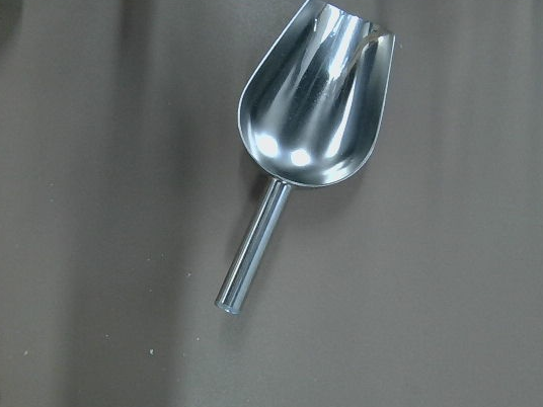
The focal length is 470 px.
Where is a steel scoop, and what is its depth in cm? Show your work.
Location: (314, 110)
Opposite edges: (215, 304), (359, 17)
Apparent span = √((359 - 215)² + (304 - 17)²) = 321 px
Actual span ≈ 23.2 cm
Distance from the camera = focal length · actual span / apparent span = 470 · 23.2 / 321 = 34.0 cm
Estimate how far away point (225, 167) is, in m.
0.362
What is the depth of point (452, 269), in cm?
36.1
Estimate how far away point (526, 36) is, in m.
0.360
